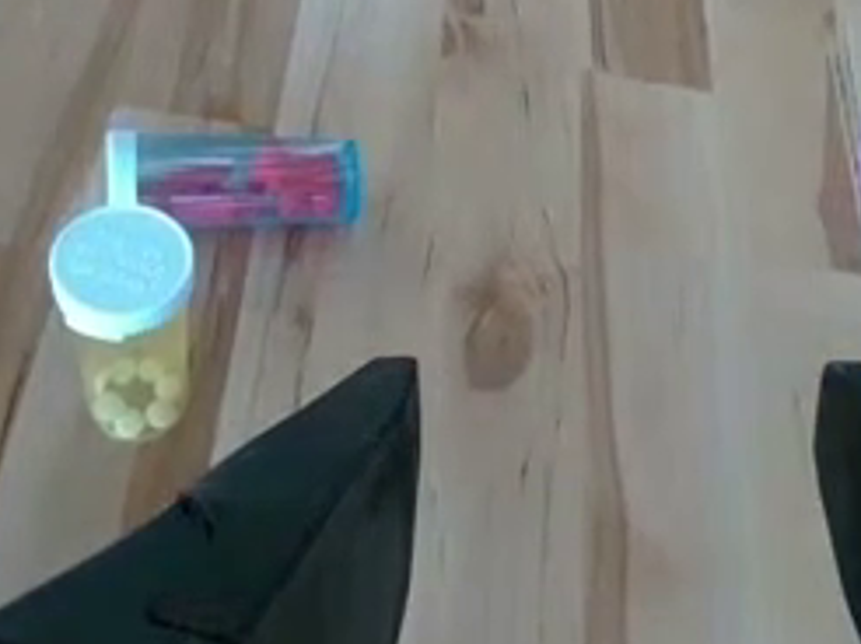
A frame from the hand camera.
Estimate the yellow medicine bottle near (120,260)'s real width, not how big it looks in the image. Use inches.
0.9
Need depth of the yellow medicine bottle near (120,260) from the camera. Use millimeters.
218
